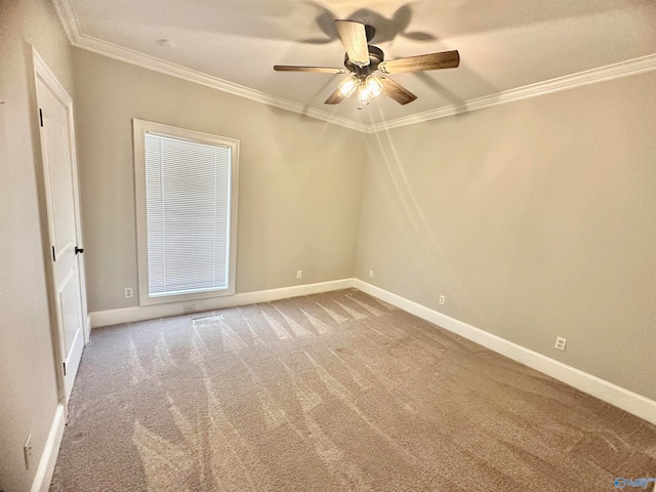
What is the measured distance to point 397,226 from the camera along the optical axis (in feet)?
13.1

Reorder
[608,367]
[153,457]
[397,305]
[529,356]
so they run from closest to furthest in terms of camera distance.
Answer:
[153,457]
[608,367]
[529,356]
[397,305]

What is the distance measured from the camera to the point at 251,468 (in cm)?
150

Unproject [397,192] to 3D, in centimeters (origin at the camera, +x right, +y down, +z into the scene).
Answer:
(102, -79, 398)

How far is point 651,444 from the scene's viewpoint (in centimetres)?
187

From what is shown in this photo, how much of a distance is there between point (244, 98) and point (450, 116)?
249cm

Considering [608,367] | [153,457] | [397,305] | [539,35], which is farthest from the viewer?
[397,305]

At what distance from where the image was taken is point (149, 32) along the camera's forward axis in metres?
2.18

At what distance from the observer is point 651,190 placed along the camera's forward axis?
207 cm

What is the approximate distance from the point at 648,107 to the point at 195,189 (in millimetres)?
4093

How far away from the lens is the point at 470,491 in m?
1.47

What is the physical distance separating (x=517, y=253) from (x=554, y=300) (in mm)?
532

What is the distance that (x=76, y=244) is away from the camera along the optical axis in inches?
92.5

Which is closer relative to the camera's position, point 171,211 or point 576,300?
point 576,300

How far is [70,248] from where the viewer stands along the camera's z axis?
2.14 metres

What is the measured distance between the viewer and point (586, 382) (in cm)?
238

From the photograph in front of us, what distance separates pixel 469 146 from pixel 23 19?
3.62m

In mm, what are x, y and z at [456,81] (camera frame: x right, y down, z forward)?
(1238, -1583, 2609)

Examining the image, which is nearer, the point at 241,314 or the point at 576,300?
the point at 576,300

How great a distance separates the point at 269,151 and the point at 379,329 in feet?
8.67

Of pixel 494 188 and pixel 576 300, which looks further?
pixel 494 188

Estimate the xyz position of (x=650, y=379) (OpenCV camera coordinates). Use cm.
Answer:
(250, 104, 210)

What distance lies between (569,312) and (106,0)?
4396 millimetres
